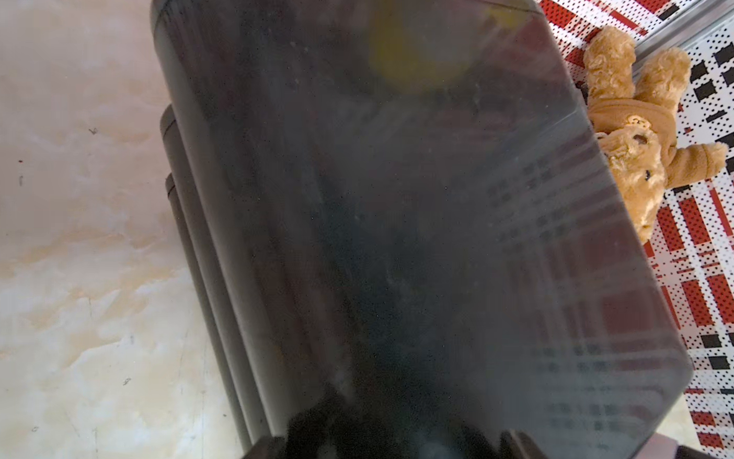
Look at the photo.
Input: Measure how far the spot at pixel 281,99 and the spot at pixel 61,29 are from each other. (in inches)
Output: 9.9 in.
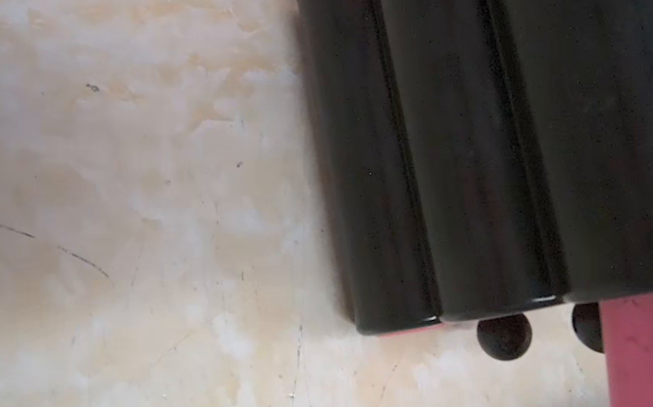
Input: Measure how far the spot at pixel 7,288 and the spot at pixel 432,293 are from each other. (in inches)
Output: 7.1 in.
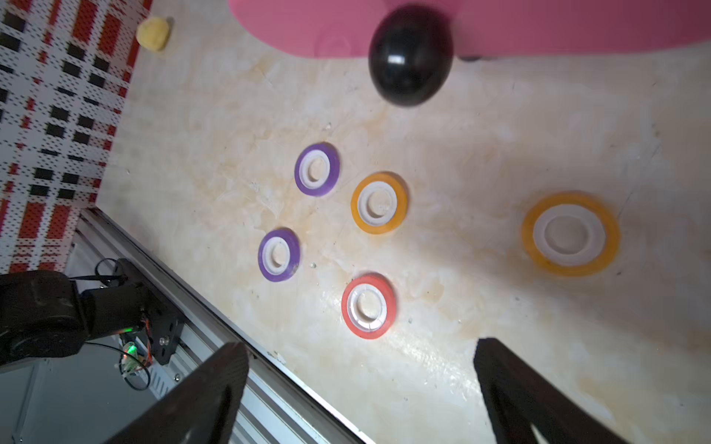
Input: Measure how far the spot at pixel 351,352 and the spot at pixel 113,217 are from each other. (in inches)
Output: 21.5 in.
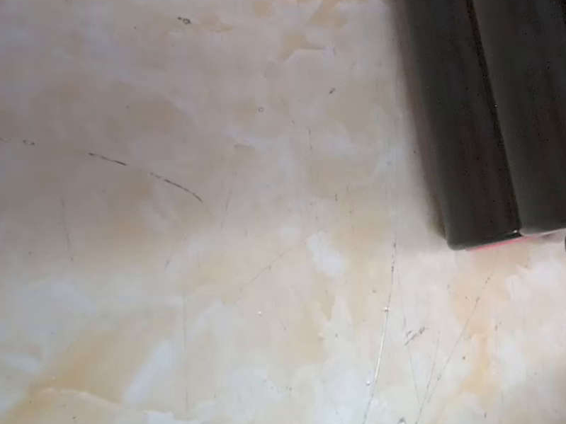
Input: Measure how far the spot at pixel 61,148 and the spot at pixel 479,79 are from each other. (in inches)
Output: 7.3 in.
